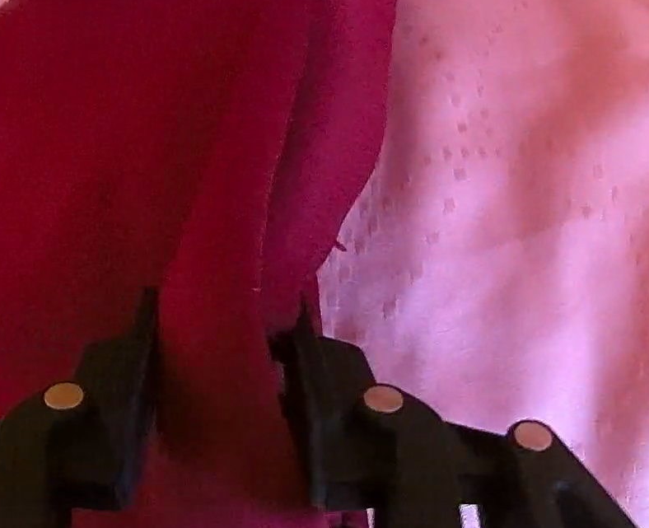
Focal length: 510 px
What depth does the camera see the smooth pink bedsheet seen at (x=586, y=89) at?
Around 5.8 in.
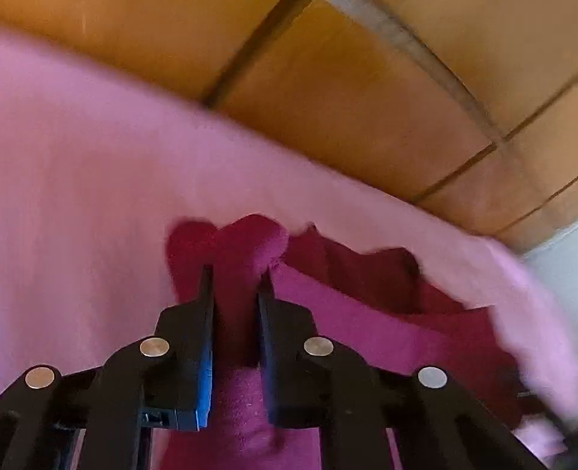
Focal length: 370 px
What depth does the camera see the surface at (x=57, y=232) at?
Around 6.3 in.
